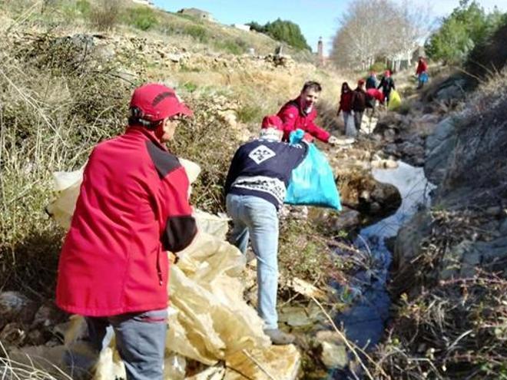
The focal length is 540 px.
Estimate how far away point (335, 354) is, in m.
3.637
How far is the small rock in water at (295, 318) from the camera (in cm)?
432.4
